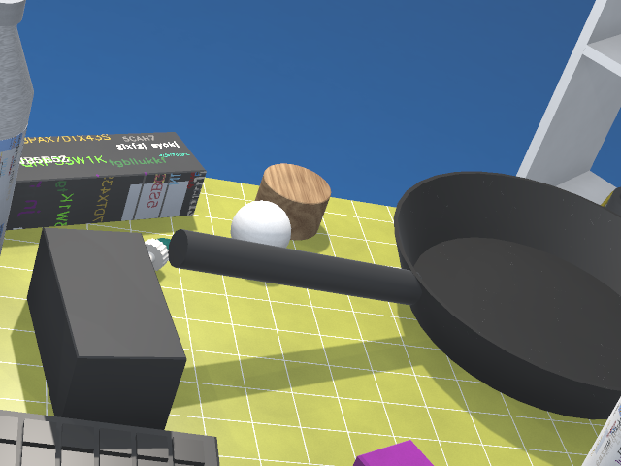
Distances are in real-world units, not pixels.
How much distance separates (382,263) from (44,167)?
24.4 centimetres

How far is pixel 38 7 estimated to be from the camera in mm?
2931

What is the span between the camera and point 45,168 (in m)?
0.79

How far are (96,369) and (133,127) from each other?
2.00 meters

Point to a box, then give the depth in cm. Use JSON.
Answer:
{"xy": [104, 328], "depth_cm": 66.1}

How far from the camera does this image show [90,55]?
9.232ft

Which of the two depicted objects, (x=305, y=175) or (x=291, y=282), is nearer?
(x=291, y=282)

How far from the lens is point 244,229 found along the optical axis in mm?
824

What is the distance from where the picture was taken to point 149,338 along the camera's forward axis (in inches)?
26.19

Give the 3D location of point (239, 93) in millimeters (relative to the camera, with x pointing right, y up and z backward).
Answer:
(-160, 313, -2877)

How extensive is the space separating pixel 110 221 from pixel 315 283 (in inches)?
6.12

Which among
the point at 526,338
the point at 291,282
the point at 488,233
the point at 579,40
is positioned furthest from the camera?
the point at 579,40

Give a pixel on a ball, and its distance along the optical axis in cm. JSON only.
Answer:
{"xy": [262, 224], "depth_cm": 82.2}

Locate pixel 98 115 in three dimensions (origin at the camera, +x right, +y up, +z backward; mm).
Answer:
(-433, 241, -2614)

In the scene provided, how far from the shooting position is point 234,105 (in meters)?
2.83

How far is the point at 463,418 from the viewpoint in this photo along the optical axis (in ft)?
2.54

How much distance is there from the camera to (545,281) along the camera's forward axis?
3.052 ft

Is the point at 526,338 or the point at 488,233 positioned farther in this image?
the point at 488,233

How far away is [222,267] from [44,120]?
6.187ft
